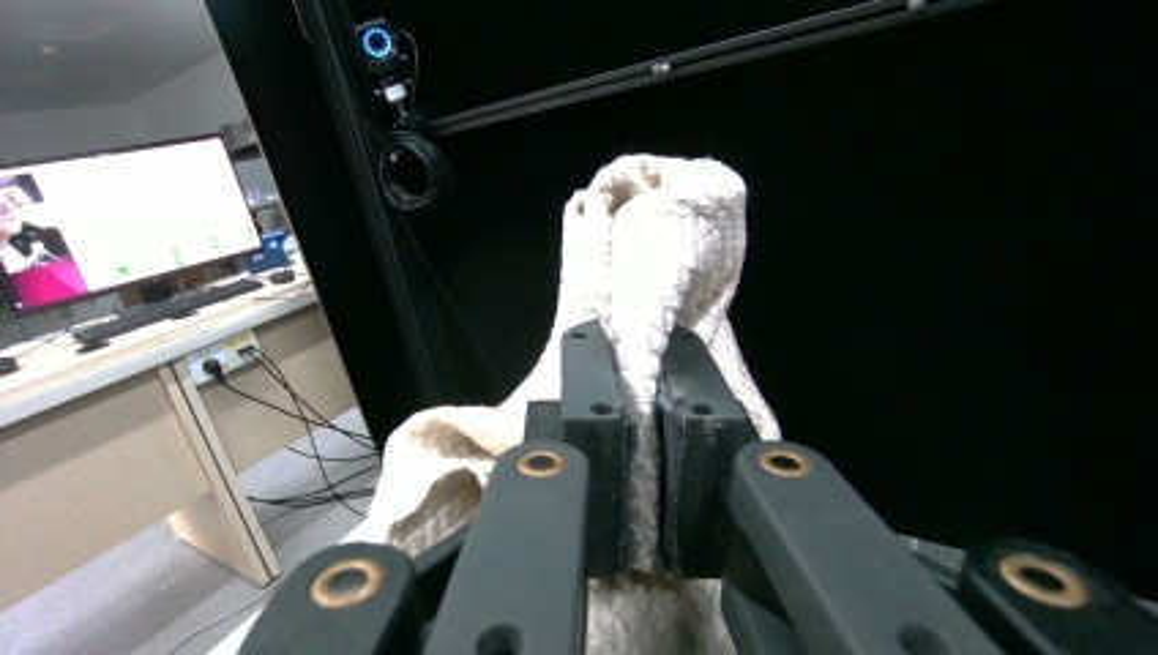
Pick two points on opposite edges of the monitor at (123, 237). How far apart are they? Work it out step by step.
Real size ~ 33.6 cm
Edge pixels: (103, 154), (135, 282)
Apparent size = sqrt((135 - 103)**2 + (282 - 154)**2) = 132 px
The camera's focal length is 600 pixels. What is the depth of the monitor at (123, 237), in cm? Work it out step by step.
Distance = focal length * real size / apparent size = 600 * 33.6 / 132 = 152.7 cm
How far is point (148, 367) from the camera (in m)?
1.333
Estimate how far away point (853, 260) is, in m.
0.935
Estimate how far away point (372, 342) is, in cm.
146.5
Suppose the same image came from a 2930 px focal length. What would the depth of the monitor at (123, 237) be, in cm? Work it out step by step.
Distance = focal length * real size / apparent size = 2930 * 33.6 / 132 = 745.8 cm
